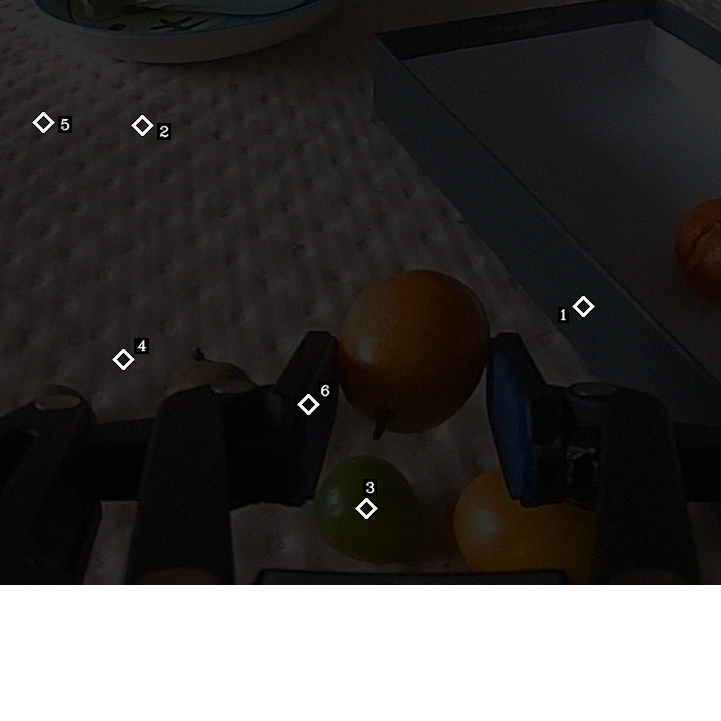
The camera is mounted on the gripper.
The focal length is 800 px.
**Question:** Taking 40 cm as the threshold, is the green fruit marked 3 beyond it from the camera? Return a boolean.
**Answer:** false

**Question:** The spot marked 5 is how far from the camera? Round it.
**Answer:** roughly 37 cm

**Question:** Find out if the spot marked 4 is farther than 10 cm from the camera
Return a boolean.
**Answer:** true

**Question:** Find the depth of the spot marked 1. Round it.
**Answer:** roughly 24 cm

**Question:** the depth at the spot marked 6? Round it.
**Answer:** roughly 12 cm

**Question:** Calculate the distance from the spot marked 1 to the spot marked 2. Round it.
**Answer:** roughly 23 cm

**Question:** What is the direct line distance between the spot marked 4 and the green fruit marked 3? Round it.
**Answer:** roughly 11 cm

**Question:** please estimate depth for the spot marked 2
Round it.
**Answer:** roughly 37 cm

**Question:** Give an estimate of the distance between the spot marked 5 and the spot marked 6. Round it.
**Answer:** roughly 31 cm

